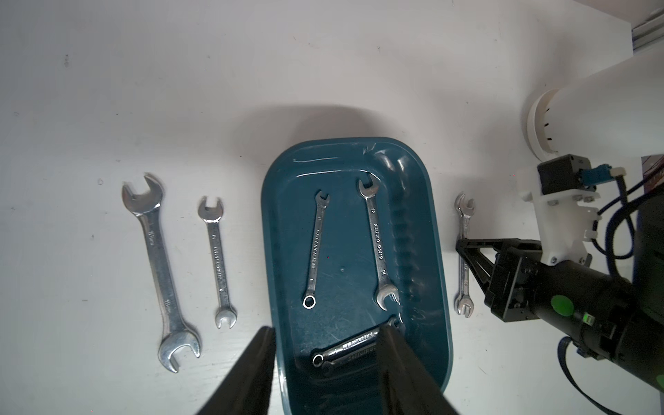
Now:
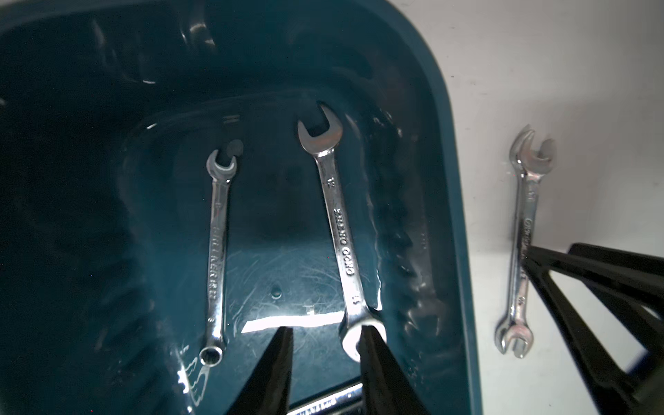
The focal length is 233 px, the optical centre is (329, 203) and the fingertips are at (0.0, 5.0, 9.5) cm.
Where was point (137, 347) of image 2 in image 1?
[278, 291]
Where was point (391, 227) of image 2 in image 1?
[402, 234]
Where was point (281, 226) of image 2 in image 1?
[347, 231]
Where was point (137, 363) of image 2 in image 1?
[279, 300]
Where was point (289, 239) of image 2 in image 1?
[350, 239]
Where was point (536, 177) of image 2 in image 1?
[467, 217]
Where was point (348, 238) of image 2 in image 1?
[380, 239]
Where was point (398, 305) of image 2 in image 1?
[405, 279]
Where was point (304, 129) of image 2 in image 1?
[361, 184]
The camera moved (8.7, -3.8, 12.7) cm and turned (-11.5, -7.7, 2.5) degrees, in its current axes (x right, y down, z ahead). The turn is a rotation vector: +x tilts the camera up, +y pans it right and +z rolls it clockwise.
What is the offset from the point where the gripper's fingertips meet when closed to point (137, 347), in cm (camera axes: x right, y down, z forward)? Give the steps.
In image 1: (278, 291)
Lens distortion: small
Corrected for the turn = (278, 291) rotated by (11.5, 7.7, -2.5) degrees = (315, 241)
Disparity in x = 315 - 137 = 178 px
Pixels from centre = 315 - 329 = -14 px
Depth = (focal length · move right - pixels from centre · move ahead) / disparity = (233 · 8.7 - (-14) · 12.7) / 178 = (2027.1 - (-177.8)) / 178 = 2204.9 / 178 = 12.4 cm
Right of the camera ≈ -10.2 cm
Down from the camera ≈ 7.2 cm
Offset = (right, down, depth) - fingertips = (-10.2, 7.2, 12.4) - (0.0, 5.0, 9.5) = (-10.2, 2.2, 2.9) cm
Between the fingers? no
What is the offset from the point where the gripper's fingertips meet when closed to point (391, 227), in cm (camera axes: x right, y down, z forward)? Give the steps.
In image 1: (402, 234)
Lens distortion: small
Corrected for the turn = (402, 234) rotated by (11.5, 7.7, -2.5) degrees = (438, 183)
Disparity in x = 438 - 391 = 47 px
Pixels from centre = 438 - 329 = 109 px
Depth = (focal length · move right - pixels from centre · move ahead) / disparity = (233 · 8.7 - 109 · 12.7) / 47 = (2027.1 - 1384.3) / 47 = 642.8 / 47 = 13.7 cm
Right of the camera = (x - centre x) · depth / focal length = (391 - 329) · 13.7 / 233 = 3.6 cm
Down from the camera = (y - centre y) · depth / focal length = (227 - 203) · 13.7 / 233 = 1.4 cm
Offset = (right, down, depth) - fingertips = (3.6, 1.4, 13.7) - (0.0, 5.0, 9.5) = (3.6, -3.6, 4.2) cm
Between the fingers? no
